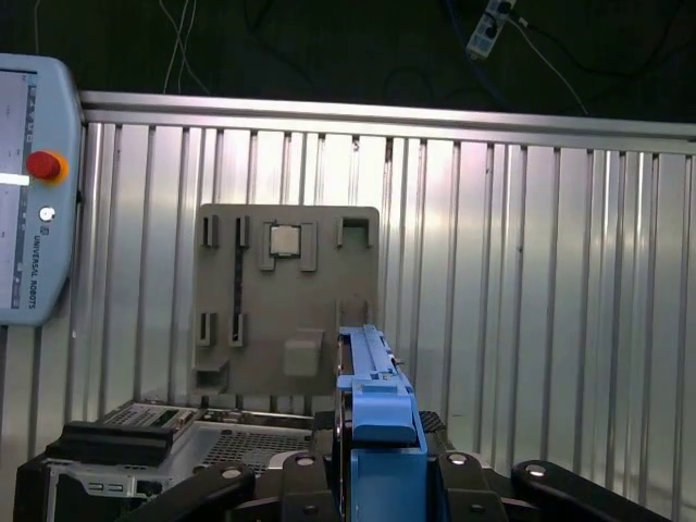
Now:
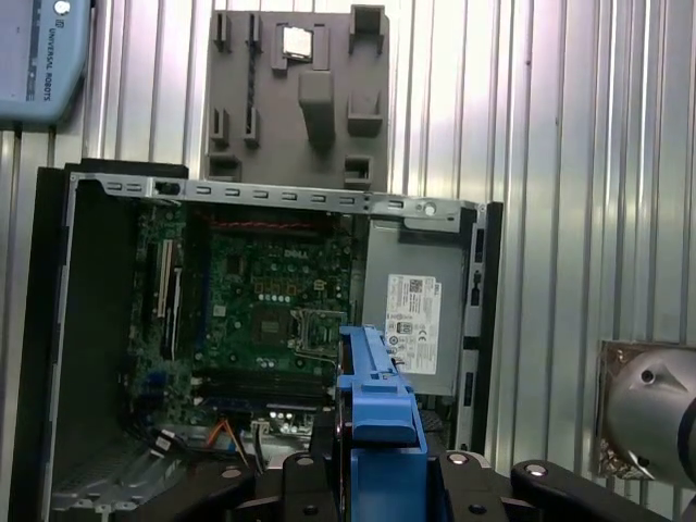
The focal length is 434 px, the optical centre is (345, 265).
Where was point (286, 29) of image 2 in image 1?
[273, 229]
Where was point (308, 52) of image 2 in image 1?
[295, 250]
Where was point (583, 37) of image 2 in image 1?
[574, 225]
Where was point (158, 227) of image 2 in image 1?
hidden
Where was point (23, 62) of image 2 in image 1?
[8, 266]
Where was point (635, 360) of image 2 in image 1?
out of view
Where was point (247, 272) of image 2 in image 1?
hidden
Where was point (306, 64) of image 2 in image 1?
[293, 260]
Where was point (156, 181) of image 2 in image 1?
[138, 480]
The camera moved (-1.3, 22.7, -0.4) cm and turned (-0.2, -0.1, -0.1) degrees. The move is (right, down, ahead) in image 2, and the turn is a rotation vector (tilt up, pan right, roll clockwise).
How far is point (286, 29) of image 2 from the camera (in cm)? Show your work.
In image 1: (273, 229)
Lens distortion: small
Corrected for the turn = (273, 229) rotated by (0.2, 0.1, 0.1) degrees = (274, 227)
Parallax in y = 227 - 29 = 198 px
Pixels from centre = 227 - 265 = -38 px
Depth = (focal length · move down - pixels from centre · move ahead) / parallax = (434 · 22.7 - (-38) · (-0.4)) / 198 = (9851.8 - 15.2) / 198 = 9836.6 / 198 = 49.7 cm
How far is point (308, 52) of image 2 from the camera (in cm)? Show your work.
In image 1: (295, 250)
Lens distortion: small
Corrected for the turn = (295, 250) rotated by (0.2, 0.1, 0.1) degrees = (296, 248)
Parallax in y = 248 - 52 = 196 px
Pixels from centre = 248 - 265 = -17 px
Depth = (focal length · move down - pixels from centre · move ahead) / parallax = (434 · 22.7 - (-17) · (-0.4)) / 196 = (9851.8 - 6.8) / 196 = 9845 / 196 = 50.2 cm
